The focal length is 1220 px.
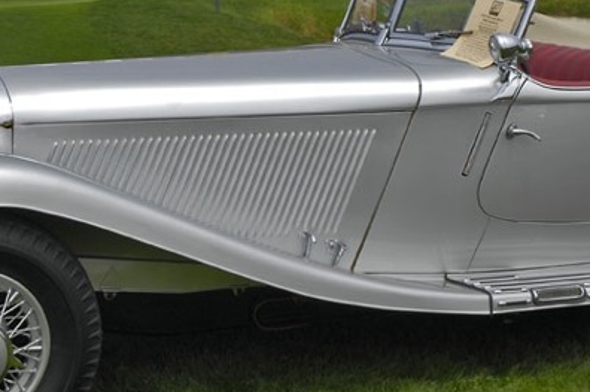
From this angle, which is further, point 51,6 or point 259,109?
point 51,6

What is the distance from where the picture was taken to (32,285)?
3.85 m

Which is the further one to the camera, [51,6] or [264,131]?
[51,6]

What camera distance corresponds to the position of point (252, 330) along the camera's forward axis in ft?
17.1

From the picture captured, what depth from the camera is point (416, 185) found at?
4479 millimetres

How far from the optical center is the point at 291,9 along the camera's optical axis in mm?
21408

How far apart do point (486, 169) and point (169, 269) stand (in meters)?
1.23

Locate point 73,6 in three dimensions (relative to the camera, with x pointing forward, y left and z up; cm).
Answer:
(2080, 379, 324)

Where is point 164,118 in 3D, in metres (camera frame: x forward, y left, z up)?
(4.21, 0.45, 0.27)

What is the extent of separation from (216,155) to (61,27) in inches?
588

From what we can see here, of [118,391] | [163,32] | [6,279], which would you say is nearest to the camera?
[6,279]

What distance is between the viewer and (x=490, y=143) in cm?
453

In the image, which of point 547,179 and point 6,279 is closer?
point 6,279

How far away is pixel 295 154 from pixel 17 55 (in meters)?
12.9

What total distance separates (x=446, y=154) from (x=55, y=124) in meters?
1.41

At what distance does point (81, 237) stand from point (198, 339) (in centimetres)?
111

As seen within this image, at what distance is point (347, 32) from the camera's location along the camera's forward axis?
545 centimetres

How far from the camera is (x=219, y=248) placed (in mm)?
4022

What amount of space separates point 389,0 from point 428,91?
92cm

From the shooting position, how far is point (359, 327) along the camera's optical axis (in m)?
5.24

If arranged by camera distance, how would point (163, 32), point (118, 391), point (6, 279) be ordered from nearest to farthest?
point (6, 279) → point (118, 391) → point (163, 32)

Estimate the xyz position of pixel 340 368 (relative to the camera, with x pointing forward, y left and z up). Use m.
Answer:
(4.74, -0.17, -0.66)

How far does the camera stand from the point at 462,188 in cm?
454
